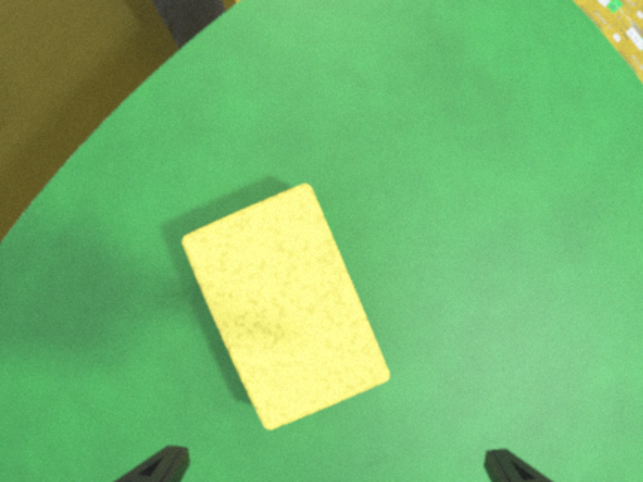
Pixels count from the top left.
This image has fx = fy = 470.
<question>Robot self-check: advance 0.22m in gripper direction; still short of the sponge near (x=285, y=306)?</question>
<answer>No</answer>
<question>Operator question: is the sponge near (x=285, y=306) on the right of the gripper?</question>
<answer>No</answer>
